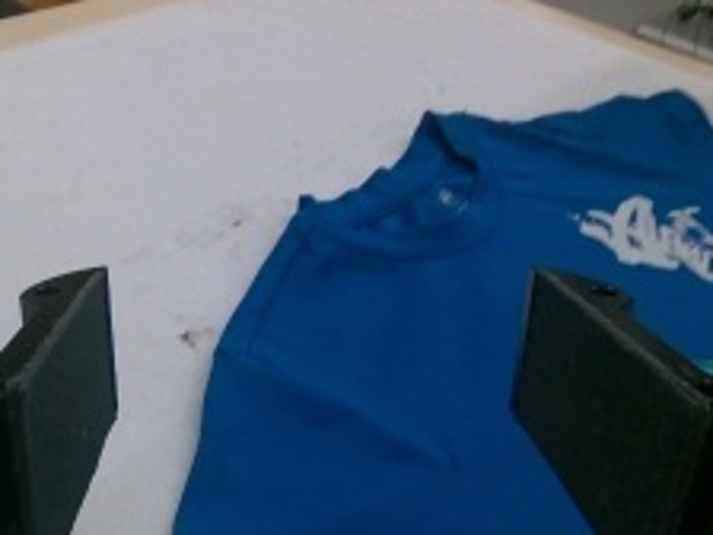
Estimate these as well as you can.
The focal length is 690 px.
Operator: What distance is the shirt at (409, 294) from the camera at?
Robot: 0.295 m
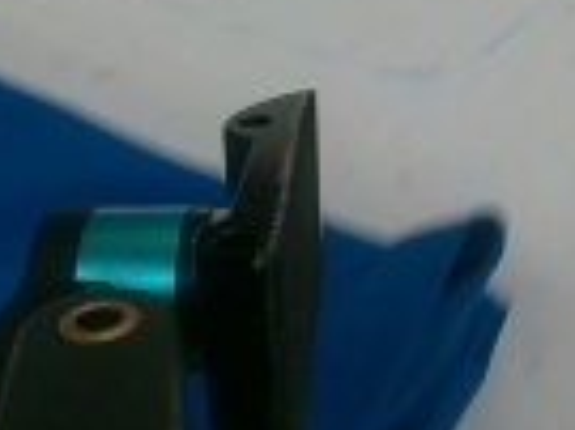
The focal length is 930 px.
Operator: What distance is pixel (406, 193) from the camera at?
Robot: 0.198 m
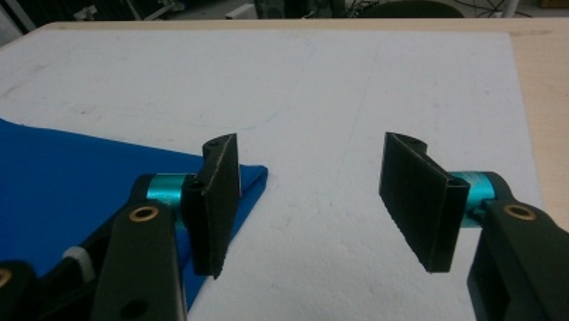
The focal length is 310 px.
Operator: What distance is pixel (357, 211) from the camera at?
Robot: 0.199 m
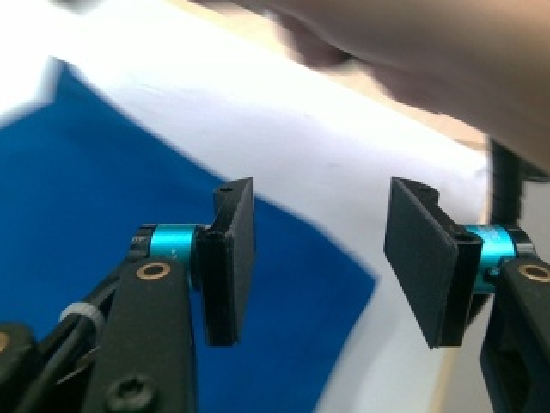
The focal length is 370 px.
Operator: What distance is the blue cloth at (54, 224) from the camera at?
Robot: 0.186 m
